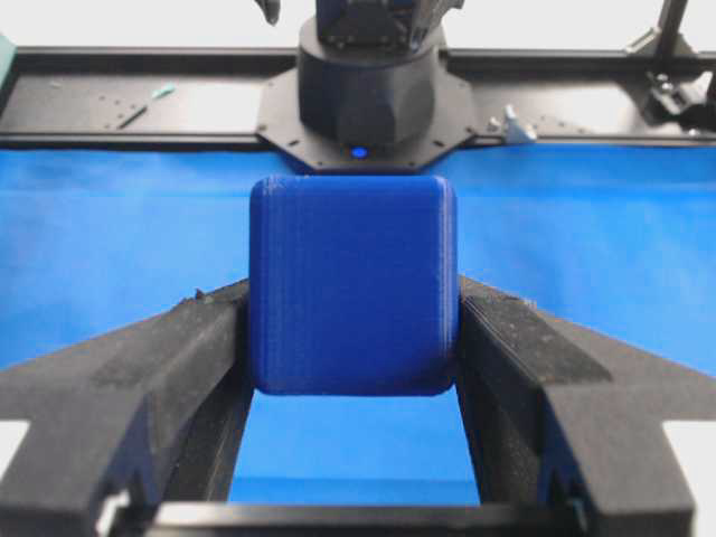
Query: need distance the point at column 704, row 199 to the point at column 149, row 17
In cm, please. Number only.
Result: 64.8
Query: How far is the point at column 487, row 520 from me, looking through this camera (cm)? Number only.
Result: 7.7
Query: Camera distance of the point at column 704, row 199 (cm)? Number only.
Result: 59.9
Query: Estimate depth: the point at column 523, row 406. In cm, please. Number only.
Result: 10.1
Query: what is distance of the point at column 709, row 327 to the camera
In cm, please. Number only.
Result: 49.8
Query: how far away is the point at column 149, row 17 from the camera in this shot
In cm, please. Number only.
Result: 86.0
Query: please estimate depth for the point at column 382, row 182
In cm, please. Number only.
Result: 13.4
Query: Determine whether the point at column 515, row 489 is located at a distance greater than 8 cm from the camera. (yes/no)
Result: Yes
